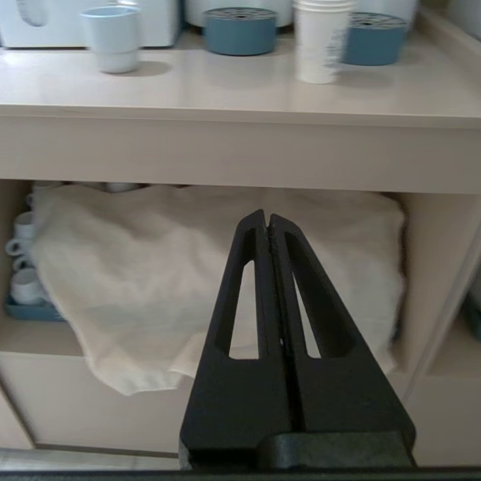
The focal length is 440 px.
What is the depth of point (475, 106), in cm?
51.1
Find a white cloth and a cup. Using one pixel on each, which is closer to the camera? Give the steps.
White cloth: pixel (129, 251), depth ≈ 81.0 cm
Cup: pixel (111, 22), depth ≈ 56.0 cm
Depths: 56.0 < 81.0
Closer to the camera: cup
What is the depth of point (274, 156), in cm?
53.7
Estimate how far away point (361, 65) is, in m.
0.638
